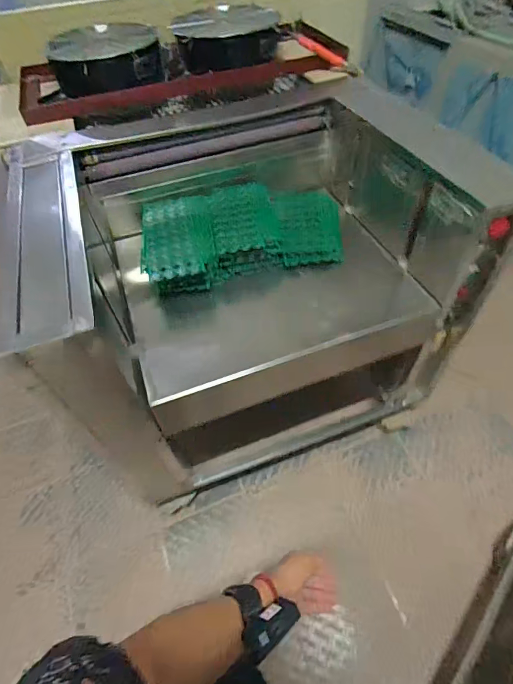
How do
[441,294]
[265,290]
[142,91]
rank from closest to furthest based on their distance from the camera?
[441,294] < [265,290] < [142,91]

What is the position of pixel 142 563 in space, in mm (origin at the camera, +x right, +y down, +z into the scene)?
(-353, 686, 1168)

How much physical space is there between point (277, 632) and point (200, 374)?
2.095 feet

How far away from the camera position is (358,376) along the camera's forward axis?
4.519 feet

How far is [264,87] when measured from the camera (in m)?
1.185

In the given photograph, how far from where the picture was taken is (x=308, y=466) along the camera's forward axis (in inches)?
53.66

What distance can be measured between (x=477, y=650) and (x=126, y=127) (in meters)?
1.672

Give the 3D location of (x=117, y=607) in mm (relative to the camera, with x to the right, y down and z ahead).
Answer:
(-408, 781, 1109)

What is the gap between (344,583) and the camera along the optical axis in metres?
1.165

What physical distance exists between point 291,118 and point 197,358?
72.0 centimetres

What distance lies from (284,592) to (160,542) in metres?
0.808

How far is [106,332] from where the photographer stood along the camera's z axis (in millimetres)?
758

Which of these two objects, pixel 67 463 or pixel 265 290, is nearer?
pixel 265 290

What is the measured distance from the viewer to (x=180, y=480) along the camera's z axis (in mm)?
1186

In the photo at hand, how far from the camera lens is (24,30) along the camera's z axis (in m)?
1.156

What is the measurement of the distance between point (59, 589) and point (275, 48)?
5.765 feet

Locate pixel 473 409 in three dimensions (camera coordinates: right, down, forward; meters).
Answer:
(0.828, 0.259, 1.441)

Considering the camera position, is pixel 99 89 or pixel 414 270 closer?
pixel 414 270

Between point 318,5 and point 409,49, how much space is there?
0.930m

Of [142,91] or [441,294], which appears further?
[142,91]

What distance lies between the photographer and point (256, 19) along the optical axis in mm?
1143

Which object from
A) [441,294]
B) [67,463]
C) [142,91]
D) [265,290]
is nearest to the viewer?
[441,294]

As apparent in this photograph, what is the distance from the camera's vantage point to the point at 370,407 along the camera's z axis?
1.376 meters
